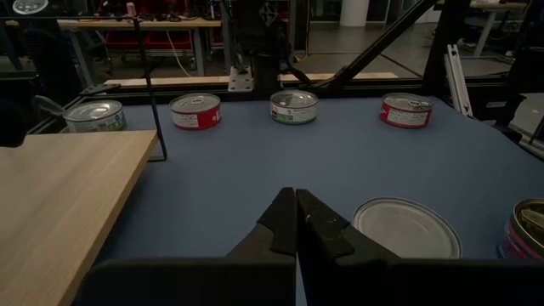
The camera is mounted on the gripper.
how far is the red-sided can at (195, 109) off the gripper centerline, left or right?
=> 13.8cm to the left
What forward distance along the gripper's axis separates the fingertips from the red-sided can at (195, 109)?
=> 34.8cm
